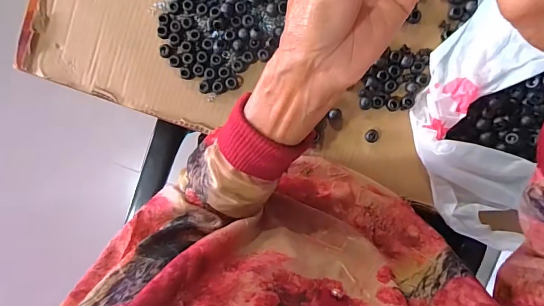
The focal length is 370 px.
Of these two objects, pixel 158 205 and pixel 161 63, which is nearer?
pixel 158 205

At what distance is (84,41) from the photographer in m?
0.437

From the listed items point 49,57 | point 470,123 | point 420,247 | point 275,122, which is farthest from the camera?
point 49,57

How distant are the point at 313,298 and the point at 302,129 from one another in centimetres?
12.9

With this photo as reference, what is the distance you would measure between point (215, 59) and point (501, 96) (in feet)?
1.009

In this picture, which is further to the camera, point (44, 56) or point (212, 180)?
point (44, 56)

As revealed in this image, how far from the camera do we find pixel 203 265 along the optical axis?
269 mm

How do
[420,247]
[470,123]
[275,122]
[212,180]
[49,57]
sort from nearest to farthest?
[275,122], [212,180], [420,247], [470,123], [49,57]

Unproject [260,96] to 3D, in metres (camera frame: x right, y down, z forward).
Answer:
(-0.008, -0.039, 0.256)

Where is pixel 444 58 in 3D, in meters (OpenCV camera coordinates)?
(0.188, -0.103, 0.402)

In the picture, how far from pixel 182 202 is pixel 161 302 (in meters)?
0.108

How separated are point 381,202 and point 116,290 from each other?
270 millimetres

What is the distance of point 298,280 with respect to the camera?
28.8 cm

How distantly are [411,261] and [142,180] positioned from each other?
334 mm

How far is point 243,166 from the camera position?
11.51 inches

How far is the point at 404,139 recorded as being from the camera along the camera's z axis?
16.93 inches

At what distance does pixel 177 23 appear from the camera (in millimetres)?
420

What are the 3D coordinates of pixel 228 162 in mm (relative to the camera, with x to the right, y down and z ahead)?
(-35, 7, 297)

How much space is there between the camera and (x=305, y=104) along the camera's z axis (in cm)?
24.3

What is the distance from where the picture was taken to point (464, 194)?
416 mm

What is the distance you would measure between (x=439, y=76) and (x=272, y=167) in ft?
0.752

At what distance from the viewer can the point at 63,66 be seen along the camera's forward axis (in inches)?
17.31
